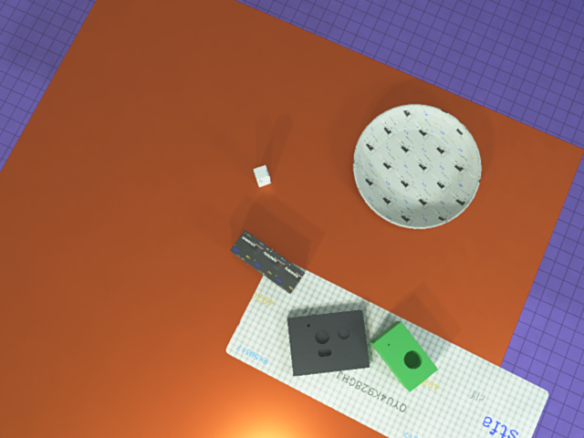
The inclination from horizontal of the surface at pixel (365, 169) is 22°.
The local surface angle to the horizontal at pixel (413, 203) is 0°.
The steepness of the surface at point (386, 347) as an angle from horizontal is 1°.
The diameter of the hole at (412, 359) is 36 millimeters.
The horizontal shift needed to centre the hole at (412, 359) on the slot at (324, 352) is 174 millimeters.
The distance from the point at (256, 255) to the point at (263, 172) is 171 millimeters.
